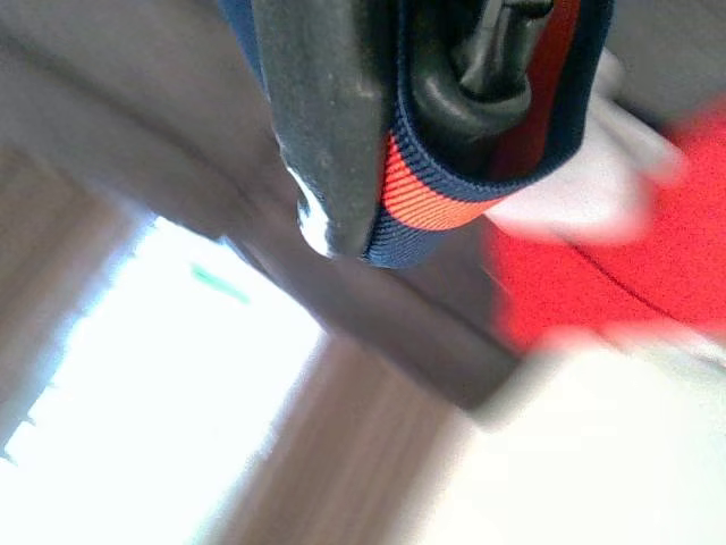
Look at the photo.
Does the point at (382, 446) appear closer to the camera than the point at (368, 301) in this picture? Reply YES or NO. NO.
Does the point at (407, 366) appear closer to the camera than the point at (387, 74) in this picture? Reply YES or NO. NO.
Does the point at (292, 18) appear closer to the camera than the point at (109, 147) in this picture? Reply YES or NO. YES.
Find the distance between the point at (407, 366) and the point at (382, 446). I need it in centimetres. 54.2cm.
